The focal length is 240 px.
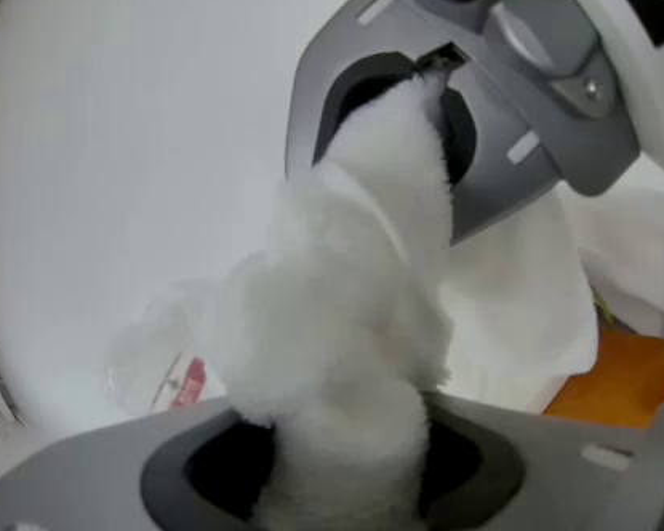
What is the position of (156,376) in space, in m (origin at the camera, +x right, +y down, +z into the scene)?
(-0.447, 0.283, 0.495)

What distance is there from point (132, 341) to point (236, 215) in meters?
0.439

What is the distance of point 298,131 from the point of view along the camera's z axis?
0.324 feet

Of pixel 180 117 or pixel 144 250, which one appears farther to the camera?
pixel 144 250

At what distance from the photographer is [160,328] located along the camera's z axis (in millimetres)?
584

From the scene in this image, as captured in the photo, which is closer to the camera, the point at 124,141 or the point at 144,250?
the point at 124,141

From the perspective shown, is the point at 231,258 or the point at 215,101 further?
the point at 231,258

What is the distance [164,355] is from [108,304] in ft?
1.078

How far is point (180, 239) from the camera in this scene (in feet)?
1.807

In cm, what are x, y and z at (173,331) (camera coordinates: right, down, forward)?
(-46.1, 19.2, 61.0)

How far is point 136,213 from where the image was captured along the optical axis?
0.516 metres

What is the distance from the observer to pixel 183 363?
560 mm

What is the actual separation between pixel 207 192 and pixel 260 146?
0.538 feet

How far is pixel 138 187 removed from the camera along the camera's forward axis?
49.0 centimetres

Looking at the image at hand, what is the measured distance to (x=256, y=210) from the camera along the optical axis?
0.535 m

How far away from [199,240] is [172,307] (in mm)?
241

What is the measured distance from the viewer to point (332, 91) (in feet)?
0.271

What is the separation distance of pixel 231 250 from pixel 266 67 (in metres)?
0.423

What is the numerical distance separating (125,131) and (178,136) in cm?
15.6

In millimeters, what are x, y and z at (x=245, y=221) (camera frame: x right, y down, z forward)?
(-203, -105, 544)

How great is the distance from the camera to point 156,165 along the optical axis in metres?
0.474
